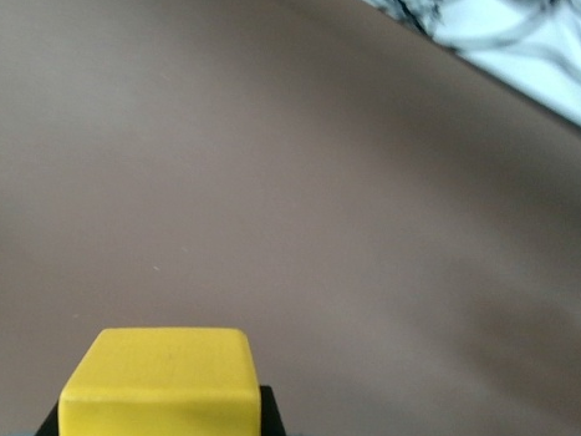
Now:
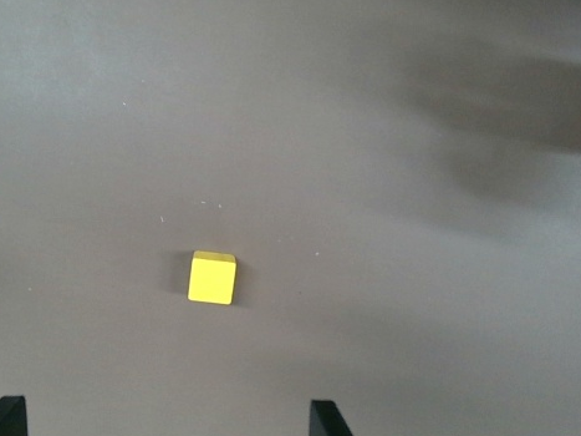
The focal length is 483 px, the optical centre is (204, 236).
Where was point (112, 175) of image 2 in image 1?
hidden
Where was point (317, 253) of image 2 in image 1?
out of view
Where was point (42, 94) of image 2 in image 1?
[65, 228]
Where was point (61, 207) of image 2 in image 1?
[50, 361]
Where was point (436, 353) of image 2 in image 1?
out of view
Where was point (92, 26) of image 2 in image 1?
[145, 171]
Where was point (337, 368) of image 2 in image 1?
out of view
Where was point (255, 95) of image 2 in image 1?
[309, 298]
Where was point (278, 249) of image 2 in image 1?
out of view
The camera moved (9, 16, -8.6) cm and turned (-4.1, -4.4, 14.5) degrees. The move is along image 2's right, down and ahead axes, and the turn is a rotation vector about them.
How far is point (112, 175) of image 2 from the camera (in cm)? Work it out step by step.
Same point in image 1: hidden, so can't triangulate
Depth by eye ≈ 58.6 cm
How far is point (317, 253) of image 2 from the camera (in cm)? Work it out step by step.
Same point in image 1: out of view, so can't triangulate
Depth by eye ≈ 58.4 cm
